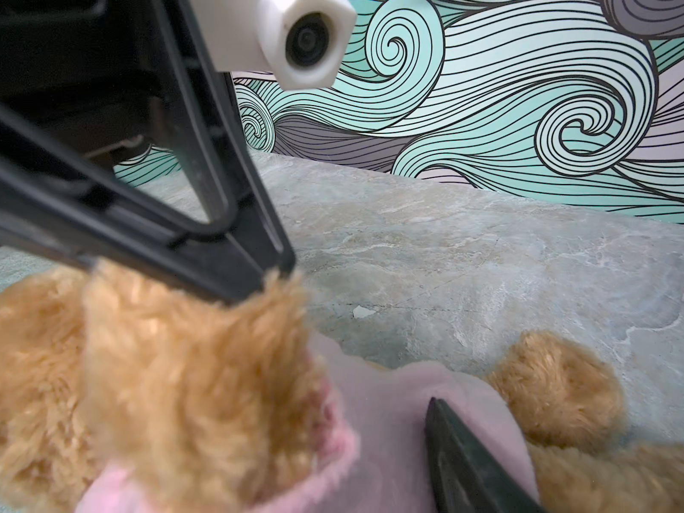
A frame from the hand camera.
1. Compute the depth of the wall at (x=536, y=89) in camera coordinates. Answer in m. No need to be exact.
0.41
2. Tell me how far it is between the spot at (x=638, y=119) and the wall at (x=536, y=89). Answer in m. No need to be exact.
0.12
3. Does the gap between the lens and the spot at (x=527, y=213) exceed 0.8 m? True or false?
False
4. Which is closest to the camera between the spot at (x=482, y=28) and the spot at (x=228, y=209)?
spot at (x=228, y=209)
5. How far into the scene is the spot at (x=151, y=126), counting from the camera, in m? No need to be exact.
0.08
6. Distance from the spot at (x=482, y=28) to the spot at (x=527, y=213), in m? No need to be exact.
0.26
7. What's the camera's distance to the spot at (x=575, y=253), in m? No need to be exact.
0.32
